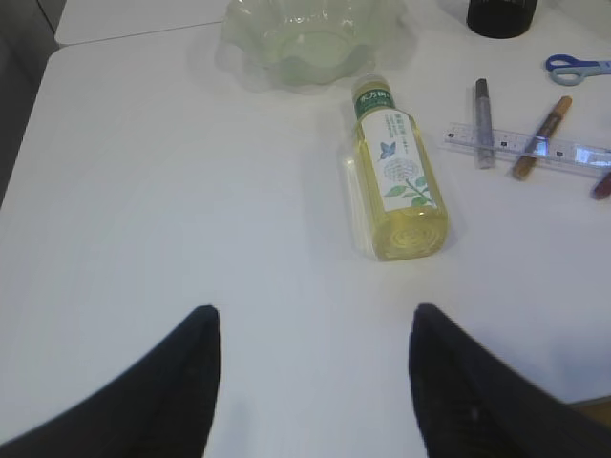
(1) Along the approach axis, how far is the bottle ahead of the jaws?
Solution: That'd be 25.5 centimeters.
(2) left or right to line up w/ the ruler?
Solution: Right, as far as I can tell.
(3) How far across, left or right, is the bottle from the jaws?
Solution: Looks like 7.3 centimeters to the right.
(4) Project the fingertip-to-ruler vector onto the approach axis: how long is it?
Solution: Something like 34.4 centimeters.
